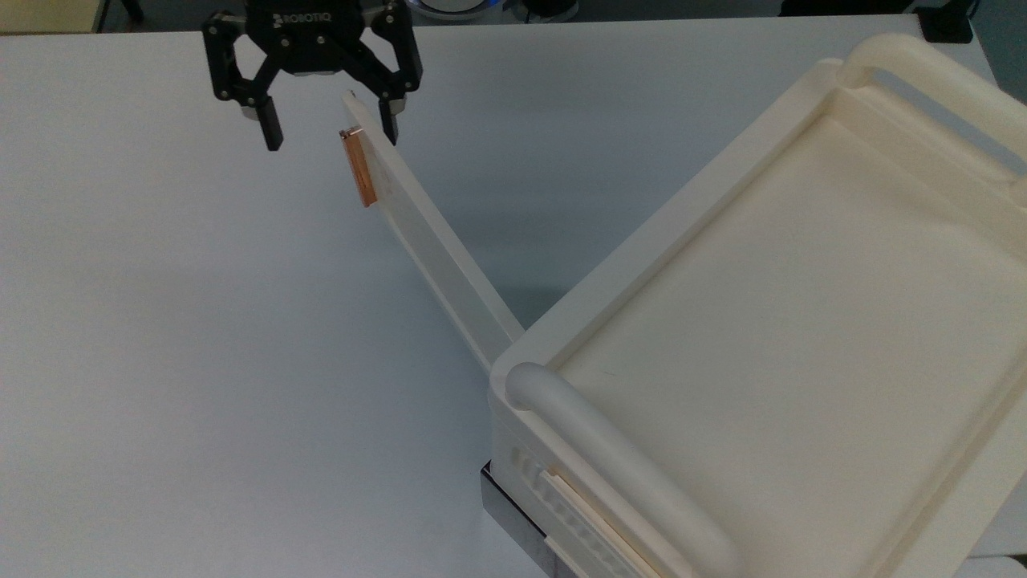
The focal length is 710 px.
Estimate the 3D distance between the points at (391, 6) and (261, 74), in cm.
10.7
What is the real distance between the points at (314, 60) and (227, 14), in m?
0.069
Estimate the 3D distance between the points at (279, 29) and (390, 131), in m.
0.104
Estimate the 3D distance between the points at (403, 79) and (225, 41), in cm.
12.7
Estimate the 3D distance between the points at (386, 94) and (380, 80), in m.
0.011
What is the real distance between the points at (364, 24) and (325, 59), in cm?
3.8
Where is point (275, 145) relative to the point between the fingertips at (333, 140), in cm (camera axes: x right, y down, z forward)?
-4.4, 0.5, -0.7
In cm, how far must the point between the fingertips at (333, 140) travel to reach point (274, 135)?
4.5
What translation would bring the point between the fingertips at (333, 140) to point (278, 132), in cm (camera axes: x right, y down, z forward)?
-4.4, -0.7, 0.2
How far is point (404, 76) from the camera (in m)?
0.521
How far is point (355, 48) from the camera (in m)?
0.533
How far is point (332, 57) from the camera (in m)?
0.508
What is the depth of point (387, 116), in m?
0.544
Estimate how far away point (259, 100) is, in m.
0.535
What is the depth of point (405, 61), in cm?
51.5
